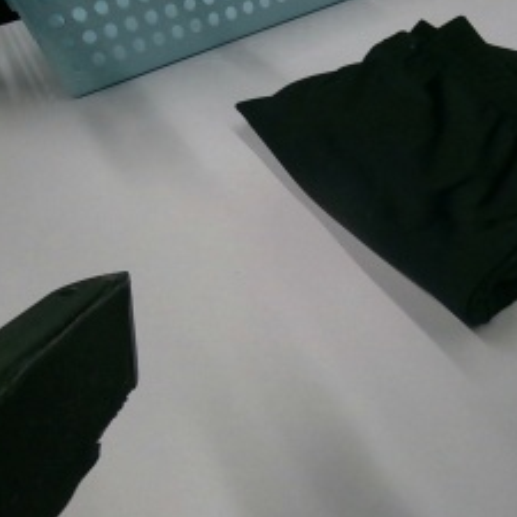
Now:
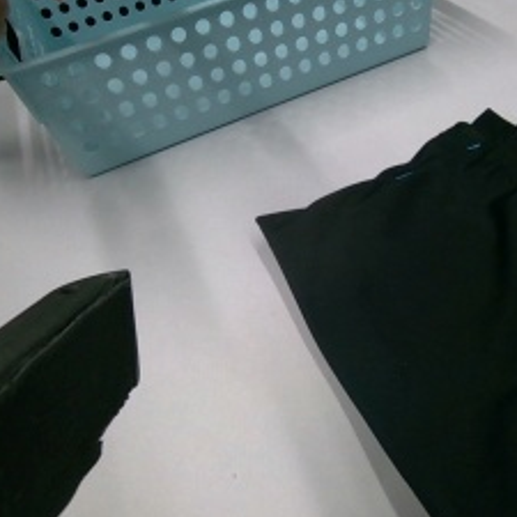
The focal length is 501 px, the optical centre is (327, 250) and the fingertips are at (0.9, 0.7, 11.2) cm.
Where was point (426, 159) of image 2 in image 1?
[374, 56]
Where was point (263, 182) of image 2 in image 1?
[237, 89]
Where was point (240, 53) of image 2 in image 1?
out of view
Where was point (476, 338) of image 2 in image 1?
[421, 162]
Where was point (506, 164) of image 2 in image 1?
[438, 51]
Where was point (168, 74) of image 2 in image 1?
[147, 0]
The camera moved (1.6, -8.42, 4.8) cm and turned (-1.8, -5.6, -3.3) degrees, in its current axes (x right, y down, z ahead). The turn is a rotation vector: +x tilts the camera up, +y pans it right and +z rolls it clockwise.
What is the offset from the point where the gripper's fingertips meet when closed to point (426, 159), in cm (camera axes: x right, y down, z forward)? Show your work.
Match in image 1: (374, 56)
Lens distortion: small
With the camera's turn undone = (374, 56) rotated by (1.8, 5.6, 3.3) degrees = (437, 39)
Disparity in y = 39 - 159 = -120 px
Pixels from centre = 39 - 250 = -211 px
Depth = (focal length * move down - pixels from centre * move ahead) / disparity = (501 * (-8.42) - (-211) * 4.8) / (-120) = (-4218.42 - (-1012.8)) / (-120) = -3205.62 / (-120) = 26.7 cm
Right of the camera = (x - centre x) * depth / focal length = (426 - 327) * 26.7 / 501 = 5.3 cm
Down from the camera = (y - centre y) * depth / focal length = (159 - 250) * 26.7 / 501 = -4.8 cm
From the fingertips = (right, down, depth) - fingertips = (5.3, -4.8, 26.7) - (0.9, 0.7, 11.2) = (4.4, -5.5, 15.5) cm
Between the fingers? no
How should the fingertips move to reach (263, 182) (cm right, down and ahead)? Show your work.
Match in image 1: (237, 89)
Lens distortion: small
With the camera's turn undone = (237, 89) rotated by (1.8, 5.6, 3.3) degrees = (296, 70)
Disparity in y = 70 - 182 = -112 px
Pixels from centre = 70 - 250 = -180 px
Depth = (focal length * move down - pixels from centre * move ahead) / disparity = (501 * (-8.42) - (-180) * 4.8) / (-112) = (-4218.42 - (-864)) / (-112) = -3354.42 / (-112) = 30.0 cm
Right of the camera = (x - centre x) * depth / focal length = (263 - 327) * 30.0 / 501 = -3.8 cm
Down from the camera = (y - centre y) * depth / focal length = (182 - 250) * 30.0 / 501 = -4.1 cm
From the fingertips = (right, down, depth) - fingertips = (-3.8, -4.1, 30.0) - (0.9, 0.7, 11.2) = (-4.7, -4.8, 18.8) cm
Between the fingers? no
